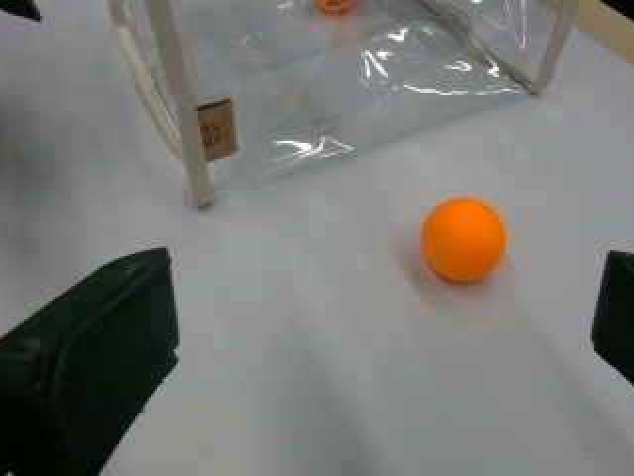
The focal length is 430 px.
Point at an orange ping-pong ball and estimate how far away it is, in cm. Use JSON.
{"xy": [464, 233], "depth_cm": 19.2}
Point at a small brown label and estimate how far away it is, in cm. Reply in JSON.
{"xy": [216, 114], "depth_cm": 19.8}
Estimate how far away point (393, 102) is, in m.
0.293
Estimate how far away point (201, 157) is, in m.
0.207
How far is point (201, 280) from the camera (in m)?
0.210
